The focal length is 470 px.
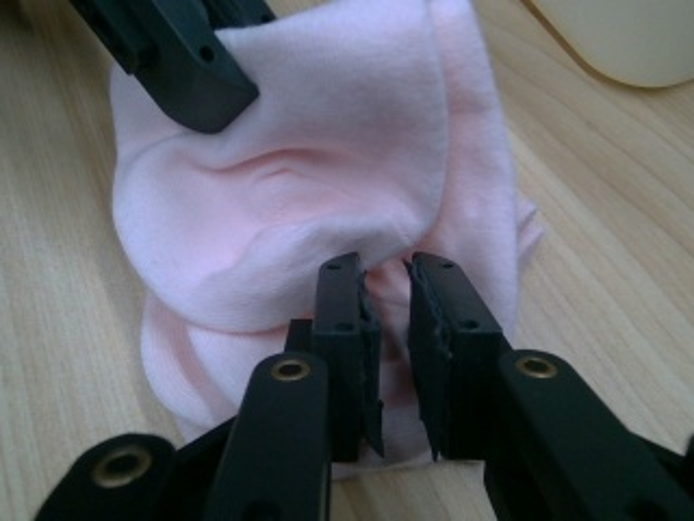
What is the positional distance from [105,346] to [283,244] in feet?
0.189

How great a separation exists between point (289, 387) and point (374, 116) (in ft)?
0.162

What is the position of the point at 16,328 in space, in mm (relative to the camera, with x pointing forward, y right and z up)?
(114, -81, -17)

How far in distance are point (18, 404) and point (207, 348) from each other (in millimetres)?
51

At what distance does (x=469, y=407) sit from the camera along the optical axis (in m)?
0.070

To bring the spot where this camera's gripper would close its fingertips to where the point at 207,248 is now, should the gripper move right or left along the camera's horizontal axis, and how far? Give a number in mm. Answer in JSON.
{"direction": "left", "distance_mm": 36}

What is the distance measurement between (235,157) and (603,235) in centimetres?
10.9

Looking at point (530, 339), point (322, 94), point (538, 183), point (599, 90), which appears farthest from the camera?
point (599, 90)

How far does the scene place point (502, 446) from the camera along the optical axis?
6.7 centimetres

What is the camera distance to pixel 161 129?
94 millimetres

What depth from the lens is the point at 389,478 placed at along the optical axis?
101 millimetres

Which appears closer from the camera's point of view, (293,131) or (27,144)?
(293,131)

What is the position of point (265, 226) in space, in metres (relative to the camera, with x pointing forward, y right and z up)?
(0.093, -0.016, 0.007)

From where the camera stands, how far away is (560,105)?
0.161 meters

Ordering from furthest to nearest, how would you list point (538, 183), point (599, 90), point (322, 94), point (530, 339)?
1. point (599, 90)
2. point (538, 183)
3. point (530, 339)
4. point (322, 94)

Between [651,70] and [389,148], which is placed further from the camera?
[651,70]

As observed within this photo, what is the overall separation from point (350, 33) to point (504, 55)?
11.5 centimetres

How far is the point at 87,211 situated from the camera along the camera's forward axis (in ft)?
0.426

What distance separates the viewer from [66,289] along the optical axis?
119 millimetres

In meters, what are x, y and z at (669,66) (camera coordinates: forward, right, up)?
(0.153, 0.105, 0.064)

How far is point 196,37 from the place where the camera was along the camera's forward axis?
0.086 meters

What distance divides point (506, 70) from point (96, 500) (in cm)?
17.2

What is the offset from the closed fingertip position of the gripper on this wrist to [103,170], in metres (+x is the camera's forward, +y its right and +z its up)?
(0.024, -0.080, 0.033)

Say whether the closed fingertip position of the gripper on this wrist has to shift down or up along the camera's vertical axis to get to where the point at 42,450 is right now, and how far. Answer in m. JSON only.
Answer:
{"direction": "down", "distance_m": 0.035}

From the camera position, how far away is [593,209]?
0.465 ft

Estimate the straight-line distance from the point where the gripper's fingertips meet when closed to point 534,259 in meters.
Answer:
0.049

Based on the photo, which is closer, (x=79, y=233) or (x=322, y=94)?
(x=322, y=94)
